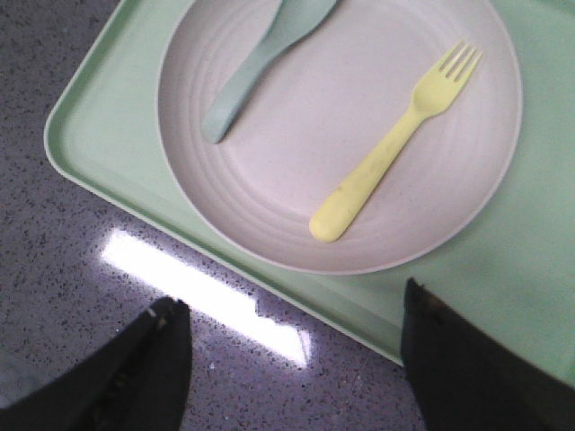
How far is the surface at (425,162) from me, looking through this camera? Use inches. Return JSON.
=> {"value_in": 12}
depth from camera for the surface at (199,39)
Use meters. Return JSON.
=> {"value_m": 0.30}
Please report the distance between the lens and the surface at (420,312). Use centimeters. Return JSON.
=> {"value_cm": 10}
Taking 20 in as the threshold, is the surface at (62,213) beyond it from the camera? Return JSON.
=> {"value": false}
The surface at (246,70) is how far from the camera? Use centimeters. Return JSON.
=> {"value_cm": 29}
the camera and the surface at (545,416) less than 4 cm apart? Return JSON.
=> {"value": false}
